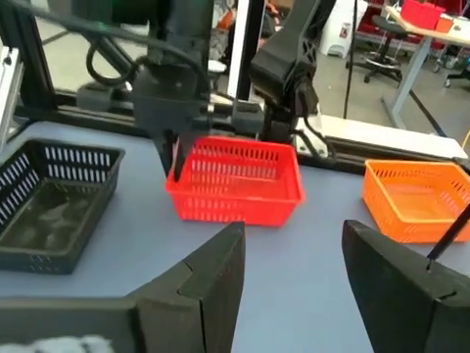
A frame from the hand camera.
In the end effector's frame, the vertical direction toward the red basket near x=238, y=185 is down.
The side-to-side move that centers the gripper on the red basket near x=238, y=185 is 1.7 inches left.
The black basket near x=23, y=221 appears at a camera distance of 12.7 inches.
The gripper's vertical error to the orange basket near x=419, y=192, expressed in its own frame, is 5.2 inches down.
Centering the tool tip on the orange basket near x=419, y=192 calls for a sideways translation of 8.8 inches right.
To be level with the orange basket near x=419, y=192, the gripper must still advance 13.4 inches.
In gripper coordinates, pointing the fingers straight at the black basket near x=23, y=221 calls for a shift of 10.2 inches left and 3.9 inches down.
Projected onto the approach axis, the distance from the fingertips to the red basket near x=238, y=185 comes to 11.7 inches.
